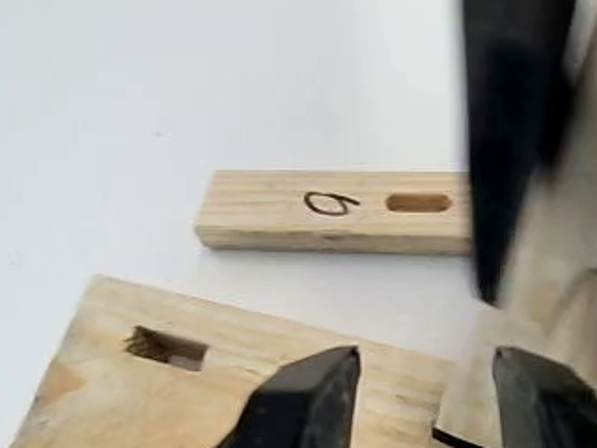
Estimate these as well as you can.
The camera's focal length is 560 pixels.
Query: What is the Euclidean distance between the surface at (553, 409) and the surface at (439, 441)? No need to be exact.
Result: 9 centimeters.
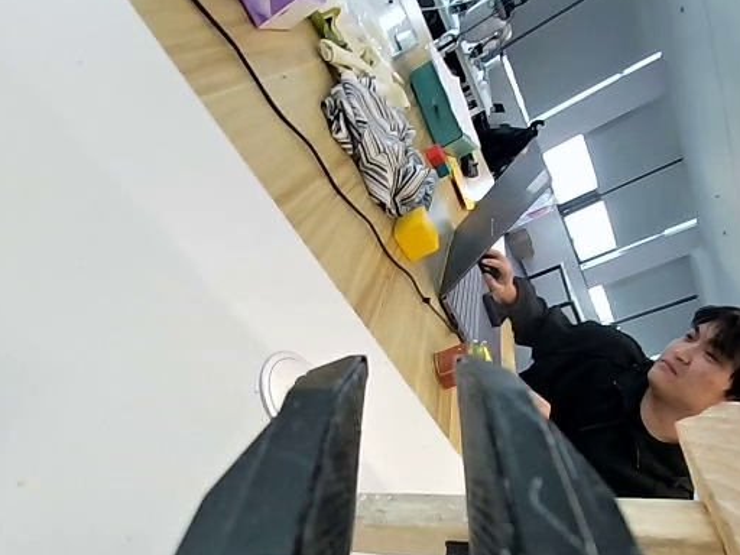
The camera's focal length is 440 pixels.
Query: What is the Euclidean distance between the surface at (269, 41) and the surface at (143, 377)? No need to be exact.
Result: 45 centimeters.
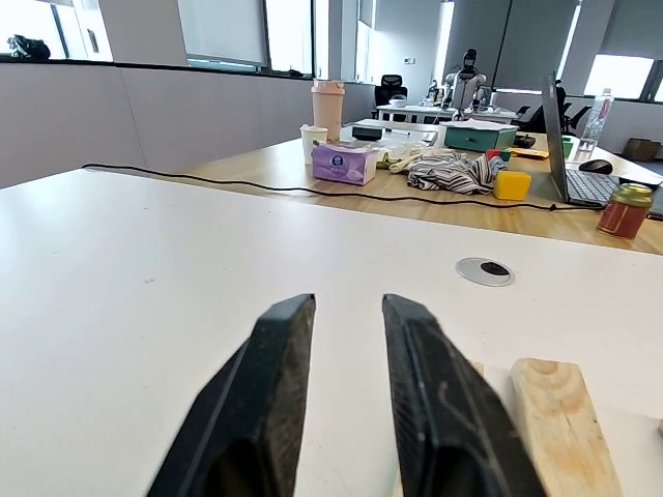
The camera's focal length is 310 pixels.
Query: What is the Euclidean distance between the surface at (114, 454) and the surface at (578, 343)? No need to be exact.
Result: 32 centimeters.
